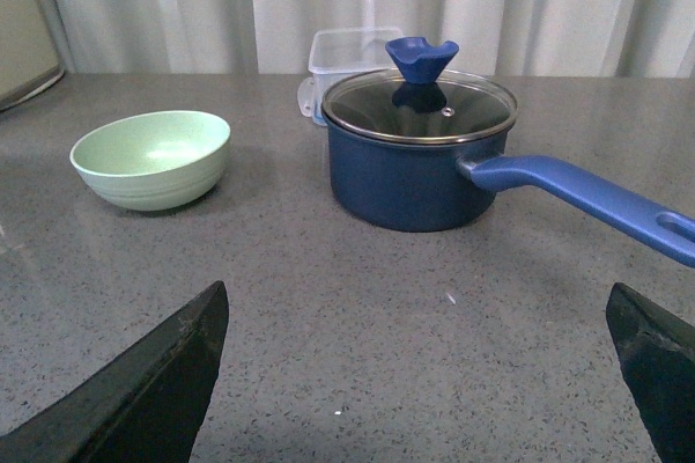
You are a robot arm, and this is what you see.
- Estimate the left/right move needed to align the gripper with the green bowl at (155, 161).
A. right: 23.1cm
B. left: 23.1cm
- B
- How far ahead of the fingertips is the green bowl at (155, 161), measured along the gripper's pointing direction?
A. 5.4cm
B. 34.7cm
C. 10.1cm
D. 18.7cm
- B
